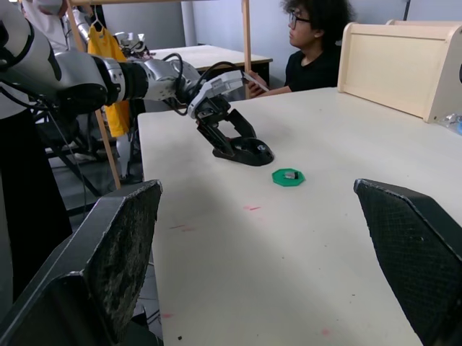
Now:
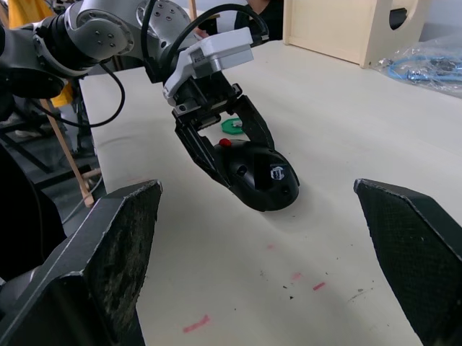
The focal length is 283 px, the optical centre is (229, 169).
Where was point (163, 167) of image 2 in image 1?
[210, 216]
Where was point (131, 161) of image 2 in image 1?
[178, 206]
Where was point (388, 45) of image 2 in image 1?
[457, 100]
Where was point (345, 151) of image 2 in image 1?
hidden
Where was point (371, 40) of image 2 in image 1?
[438, 94]
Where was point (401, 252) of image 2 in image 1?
on the gripper
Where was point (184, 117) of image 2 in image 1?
moved
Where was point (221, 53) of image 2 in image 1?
moved
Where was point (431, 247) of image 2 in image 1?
on the gripper
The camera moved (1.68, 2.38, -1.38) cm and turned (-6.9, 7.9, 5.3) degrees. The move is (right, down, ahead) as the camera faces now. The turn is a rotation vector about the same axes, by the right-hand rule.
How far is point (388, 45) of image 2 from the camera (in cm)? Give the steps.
Same point in image 1: (457, 100)
Lens distortion: too large to triangulate
Estimated depth ≈ 60.6 cm
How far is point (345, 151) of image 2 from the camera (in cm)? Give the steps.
Same point in image 1: hidden, so can't triangulate
Estimated depth ≈ 36.5 cm
